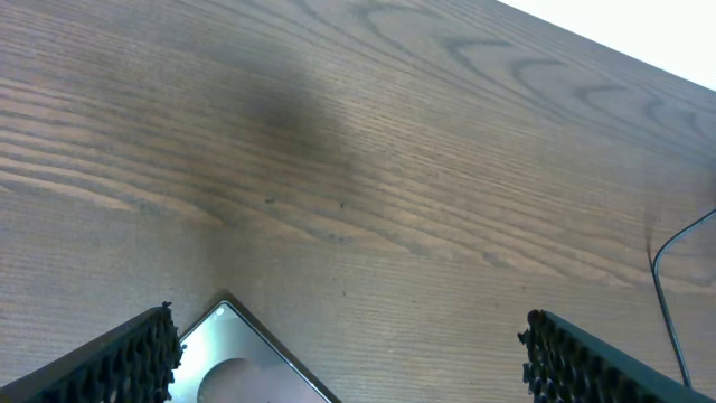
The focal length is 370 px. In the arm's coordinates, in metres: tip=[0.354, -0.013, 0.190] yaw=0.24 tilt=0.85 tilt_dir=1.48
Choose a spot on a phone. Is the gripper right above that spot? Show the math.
Phone: at (239, 368)
Where the gripper would land: (265, 327)
Offset right in the picture ~ -0.016 m
Offset up in the picture ~ -0.027 m
Picture right, in the arm's axes = (cos(yaw), sin(yaw)) = (cos(0.24), sin(0.24)) = (0.971, 0.238)
Picture up, in the arm's axes = (-sin(yaw), cos(yaw)) = (-0.238, 0.971)
Move = offset right * picture right + offset up * picture up = -0.016 * (0.971, 0.238) + (-0.027) * (-0.238, 0.971) = (-0.009, -0.030) m
Target = tip + move = (0.354, -0.013) + (-0.009, -0.030) = (0.345, -0.043) m
Distance to move = sqrt((-0.009)**2 + (-0.030)**2) = 0.031 m
Lined up (within 0.02 m)? 0.031 >= 0.02, so no
